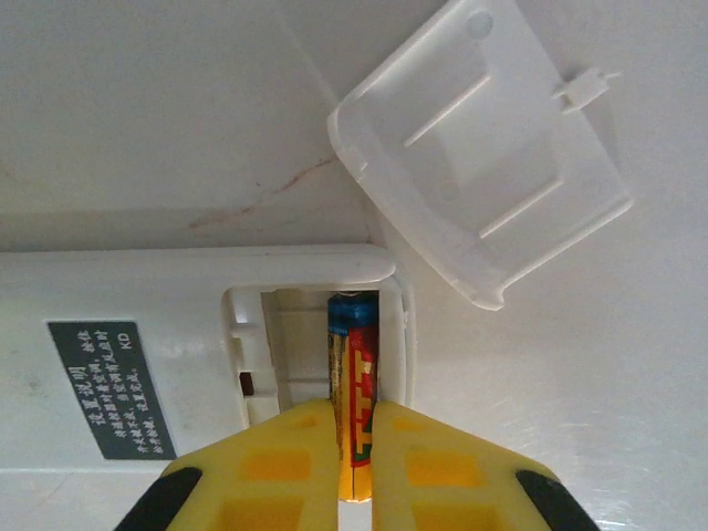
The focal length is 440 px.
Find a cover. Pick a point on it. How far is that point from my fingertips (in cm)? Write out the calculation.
Where the fingertips would meet: pixel (358, 421), depth ≈ 9.4 cm
Cover: pixel (488, 155), depth ≈ 7.7 cm
Forward = object depth − fingertip depth = 7.7 − 9.4 = -1.7 cm
Right of the fingertips ≈ 2.3 cm
Down from the fingertips ≈ -5.3 cm
Distance = √(forward² + right² + down²) = √((-1.7)² + 2.3² + (-5.3)²) = 6.0 cm
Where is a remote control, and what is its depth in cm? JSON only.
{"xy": [133, 300], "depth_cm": 8.1}
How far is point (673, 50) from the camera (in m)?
0.068
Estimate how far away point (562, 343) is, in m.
0.097
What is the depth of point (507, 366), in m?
0.102
